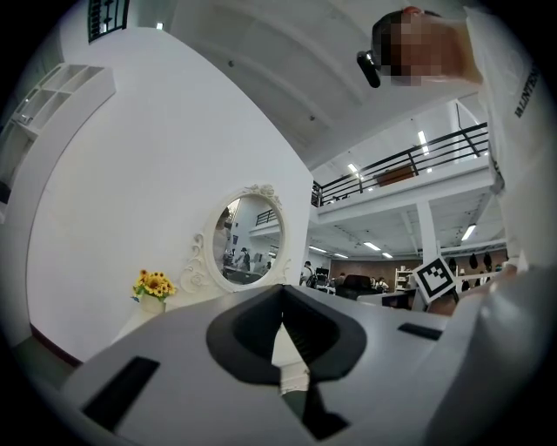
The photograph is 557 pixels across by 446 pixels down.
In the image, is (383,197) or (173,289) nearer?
(173,289)

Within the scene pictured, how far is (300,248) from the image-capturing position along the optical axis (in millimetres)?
1027

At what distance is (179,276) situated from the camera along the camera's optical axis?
1.715 feet

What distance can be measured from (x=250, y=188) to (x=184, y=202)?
1.289ft

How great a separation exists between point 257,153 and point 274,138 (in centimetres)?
31.0

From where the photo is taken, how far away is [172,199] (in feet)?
1.839

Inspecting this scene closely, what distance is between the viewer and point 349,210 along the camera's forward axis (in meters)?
2.862

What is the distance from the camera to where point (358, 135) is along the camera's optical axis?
3242mm

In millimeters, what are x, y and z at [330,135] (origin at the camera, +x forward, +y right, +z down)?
(3643, 1596, -2823)

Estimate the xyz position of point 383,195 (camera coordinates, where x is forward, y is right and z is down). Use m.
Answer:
(2.196, 2.034, -0.540)

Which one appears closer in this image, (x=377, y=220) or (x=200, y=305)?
(x=200, y=305)

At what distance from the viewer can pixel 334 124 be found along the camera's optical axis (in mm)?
3281

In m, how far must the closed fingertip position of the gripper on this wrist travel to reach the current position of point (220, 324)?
0.069

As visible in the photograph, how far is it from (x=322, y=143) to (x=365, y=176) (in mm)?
2016

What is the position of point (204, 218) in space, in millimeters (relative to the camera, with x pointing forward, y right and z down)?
(646, -406, -24)

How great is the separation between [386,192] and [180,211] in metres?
3.054

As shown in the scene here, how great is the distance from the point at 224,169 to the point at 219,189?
0.143 m

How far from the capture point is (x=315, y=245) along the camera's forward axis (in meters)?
5.544

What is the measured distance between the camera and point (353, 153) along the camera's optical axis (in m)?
3.760

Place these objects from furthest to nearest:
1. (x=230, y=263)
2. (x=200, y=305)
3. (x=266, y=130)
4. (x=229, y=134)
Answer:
(x=266, y=130) > (x=229, y=134) > (x=230, y=263) > (x=200, y=305)

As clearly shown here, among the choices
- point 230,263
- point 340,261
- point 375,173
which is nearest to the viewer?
point 230,263

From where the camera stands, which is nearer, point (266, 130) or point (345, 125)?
point (266, 130)

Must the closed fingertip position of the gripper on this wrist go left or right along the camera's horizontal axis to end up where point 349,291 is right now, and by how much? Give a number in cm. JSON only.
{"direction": "right", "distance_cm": 83.4}

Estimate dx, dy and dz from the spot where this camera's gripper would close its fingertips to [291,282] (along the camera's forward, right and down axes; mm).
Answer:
(806, 74, 389)

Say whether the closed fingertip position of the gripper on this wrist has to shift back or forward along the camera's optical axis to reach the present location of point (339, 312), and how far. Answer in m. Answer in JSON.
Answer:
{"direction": "back", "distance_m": 0.048}

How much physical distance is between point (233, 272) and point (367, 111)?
467.1 cm

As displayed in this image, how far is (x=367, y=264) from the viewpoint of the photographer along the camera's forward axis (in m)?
5.395
